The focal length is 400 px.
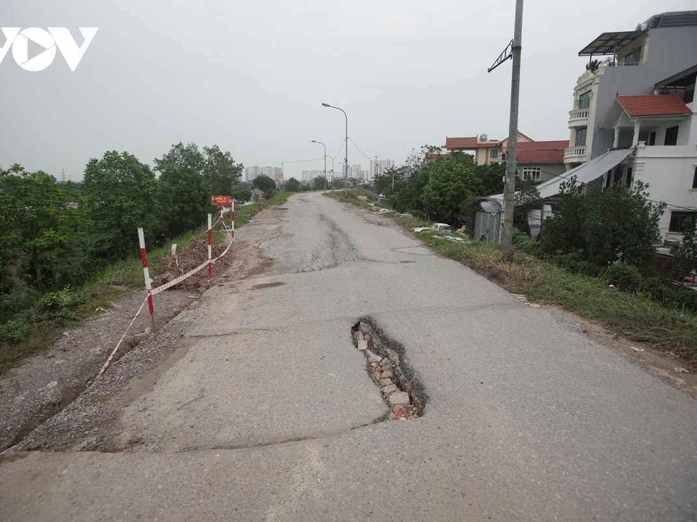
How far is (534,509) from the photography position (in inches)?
94.5

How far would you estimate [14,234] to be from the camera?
1415 centimetres

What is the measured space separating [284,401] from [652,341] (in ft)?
14.1

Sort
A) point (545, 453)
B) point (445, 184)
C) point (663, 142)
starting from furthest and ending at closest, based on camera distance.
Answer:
point (445, 184) > point (663, 142) > point (545, 453)

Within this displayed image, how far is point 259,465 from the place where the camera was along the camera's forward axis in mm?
2739

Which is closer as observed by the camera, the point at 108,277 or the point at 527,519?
the point at 527,519

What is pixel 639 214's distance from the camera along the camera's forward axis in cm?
1003

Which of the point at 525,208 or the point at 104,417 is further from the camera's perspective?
the point at 525,208

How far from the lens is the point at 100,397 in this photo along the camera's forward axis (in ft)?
12.6

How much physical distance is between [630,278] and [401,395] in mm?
7005

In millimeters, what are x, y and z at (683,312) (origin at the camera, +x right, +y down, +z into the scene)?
(4856, 744, 6019)

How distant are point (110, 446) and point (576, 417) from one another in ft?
12.1

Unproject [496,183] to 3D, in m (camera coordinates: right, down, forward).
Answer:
(10.43, -5.47, 28.77)

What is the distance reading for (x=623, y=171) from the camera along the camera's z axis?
23592 mm

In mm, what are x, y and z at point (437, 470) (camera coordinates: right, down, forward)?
(594, 1402, 2706)

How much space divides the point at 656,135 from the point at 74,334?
28.6 metres

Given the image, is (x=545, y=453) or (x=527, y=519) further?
(x=545, y=453)

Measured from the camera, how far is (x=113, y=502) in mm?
2412

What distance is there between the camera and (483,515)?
236 cm

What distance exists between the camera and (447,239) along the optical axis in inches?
489

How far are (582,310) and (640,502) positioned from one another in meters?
3.88

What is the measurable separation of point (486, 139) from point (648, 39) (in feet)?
104

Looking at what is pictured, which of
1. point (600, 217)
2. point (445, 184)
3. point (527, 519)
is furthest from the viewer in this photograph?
point (445, 184)
